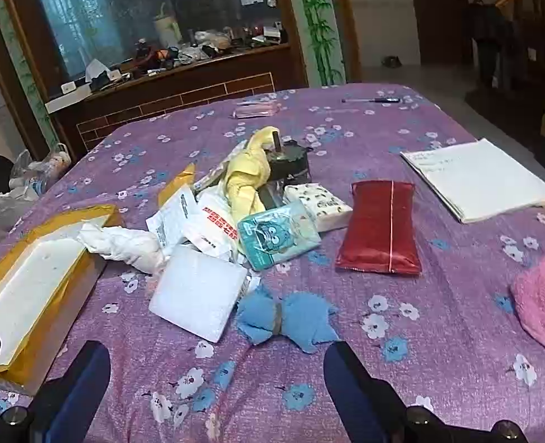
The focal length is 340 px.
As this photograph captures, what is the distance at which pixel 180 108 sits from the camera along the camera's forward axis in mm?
1387

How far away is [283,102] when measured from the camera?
0.820 metres

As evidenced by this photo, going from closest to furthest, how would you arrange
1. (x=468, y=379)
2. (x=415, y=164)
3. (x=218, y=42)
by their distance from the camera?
(x=468, y=379) → (x=415, y=164) → (x=218, y=42)

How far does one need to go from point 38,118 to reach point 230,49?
110.5 cm

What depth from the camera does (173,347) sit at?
274 mm

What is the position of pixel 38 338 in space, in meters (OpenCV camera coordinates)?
(-0.207, 0.103, 0.242)

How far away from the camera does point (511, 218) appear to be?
336 millimetres

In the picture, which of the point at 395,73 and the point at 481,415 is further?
the point at 395,73

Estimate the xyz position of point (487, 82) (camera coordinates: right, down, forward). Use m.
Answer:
(2.114, -1.354, 2.643)

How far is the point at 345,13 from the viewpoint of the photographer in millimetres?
1229

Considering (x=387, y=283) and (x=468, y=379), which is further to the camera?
(x=387, y=283)

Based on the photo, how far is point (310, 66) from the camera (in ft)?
4.628

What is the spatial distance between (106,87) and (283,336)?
58.31 inches

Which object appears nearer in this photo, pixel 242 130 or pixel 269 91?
pixel 242 130

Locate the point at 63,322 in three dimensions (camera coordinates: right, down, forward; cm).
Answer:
(-20.6, 9.8, 28.6)

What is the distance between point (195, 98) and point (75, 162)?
27.03 inches

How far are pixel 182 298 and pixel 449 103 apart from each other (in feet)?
10.653

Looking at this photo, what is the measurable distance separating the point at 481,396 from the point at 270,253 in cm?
23.2

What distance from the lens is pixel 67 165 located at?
4.098 feet

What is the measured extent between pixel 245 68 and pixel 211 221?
45.12 inches

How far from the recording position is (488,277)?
0.277m

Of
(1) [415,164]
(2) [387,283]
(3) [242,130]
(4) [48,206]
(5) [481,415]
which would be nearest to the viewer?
(5) [481,415]

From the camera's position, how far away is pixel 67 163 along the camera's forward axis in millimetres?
1252
